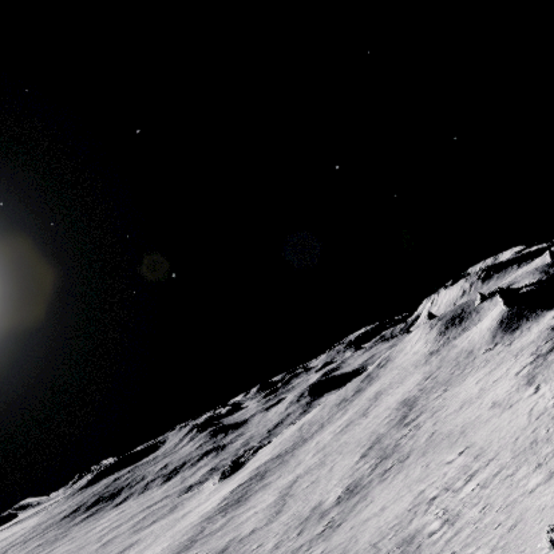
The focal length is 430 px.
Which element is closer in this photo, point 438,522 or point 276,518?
point 438,522

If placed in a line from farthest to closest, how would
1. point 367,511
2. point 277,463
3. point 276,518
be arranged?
point 277,463, point 276,518, point 367,511

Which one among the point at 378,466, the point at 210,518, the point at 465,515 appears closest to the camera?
the point at 465,515

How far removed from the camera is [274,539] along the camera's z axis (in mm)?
41557

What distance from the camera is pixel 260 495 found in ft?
212

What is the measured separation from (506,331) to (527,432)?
35.5 m

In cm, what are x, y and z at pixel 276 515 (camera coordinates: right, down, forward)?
(-59, 2659, 4923)

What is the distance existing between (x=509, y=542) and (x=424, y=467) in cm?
1643

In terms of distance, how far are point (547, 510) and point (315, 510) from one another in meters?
26.2

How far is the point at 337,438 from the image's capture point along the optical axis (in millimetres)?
71122

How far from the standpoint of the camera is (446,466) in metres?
35.0

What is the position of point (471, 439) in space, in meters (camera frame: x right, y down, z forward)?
(14.82, 12.75, 36.80)

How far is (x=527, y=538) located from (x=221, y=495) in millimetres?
69785

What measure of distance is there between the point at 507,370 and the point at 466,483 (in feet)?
72.2

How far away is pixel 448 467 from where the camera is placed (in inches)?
1359

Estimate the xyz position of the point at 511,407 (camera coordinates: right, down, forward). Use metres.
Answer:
(18.29, 10.41, 37.85)

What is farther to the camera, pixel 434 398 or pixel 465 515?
pixel 434 398

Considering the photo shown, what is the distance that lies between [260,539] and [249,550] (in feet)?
6.01

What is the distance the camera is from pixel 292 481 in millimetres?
62134

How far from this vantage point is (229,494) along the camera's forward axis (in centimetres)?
7646

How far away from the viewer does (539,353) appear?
4755cm

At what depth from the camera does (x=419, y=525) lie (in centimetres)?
2910

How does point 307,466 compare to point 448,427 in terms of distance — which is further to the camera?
point 307,466
